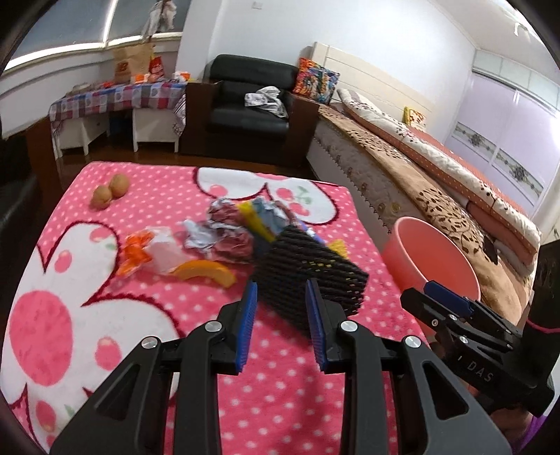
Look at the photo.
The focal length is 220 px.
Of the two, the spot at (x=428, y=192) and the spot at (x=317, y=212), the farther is the spot at (x=428, y=192).
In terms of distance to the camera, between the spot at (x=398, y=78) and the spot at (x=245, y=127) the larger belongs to the spot at (x=398, y=78).
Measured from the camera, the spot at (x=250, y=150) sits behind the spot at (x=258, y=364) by 1.260 m.
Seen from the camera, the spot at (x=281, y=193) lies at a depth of 0.361 m.
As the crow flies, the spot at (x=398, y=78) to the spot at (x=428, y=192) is 1.988 m.
